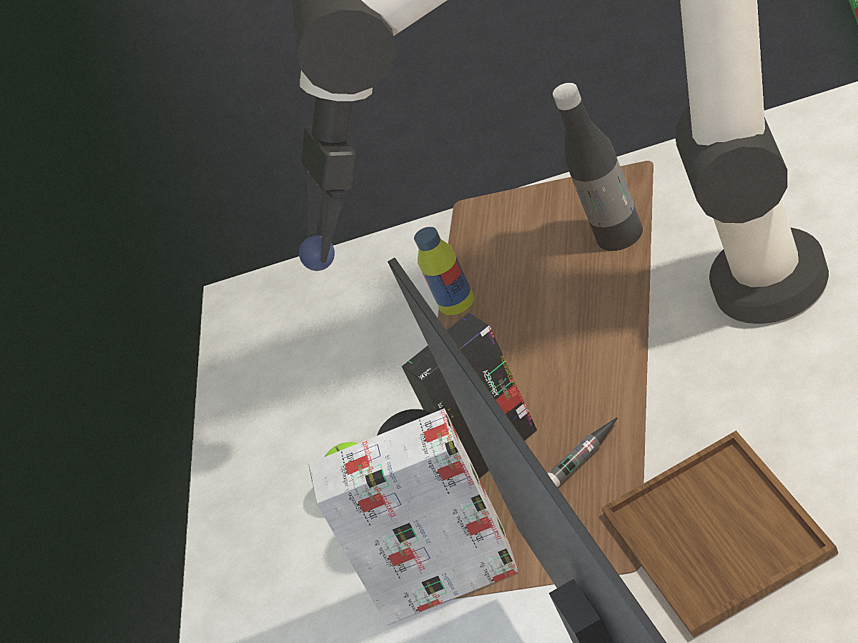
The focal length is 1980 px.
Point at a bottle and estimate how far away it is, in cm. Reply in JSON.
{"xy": [442, 272], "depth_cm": 242.5}
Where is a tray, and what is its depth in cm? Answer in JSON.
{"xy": [718, 533], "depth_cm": 205.9}
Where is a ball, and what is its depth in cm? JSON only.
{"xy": [314, 253], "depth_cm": 218.9}
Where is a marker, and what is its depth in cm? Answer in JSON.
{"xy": [579, 454], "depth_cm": 219.4}
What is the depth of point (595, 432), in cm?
221.0
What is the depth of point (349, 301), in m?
2.567
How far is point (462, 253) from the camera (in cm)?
255.3
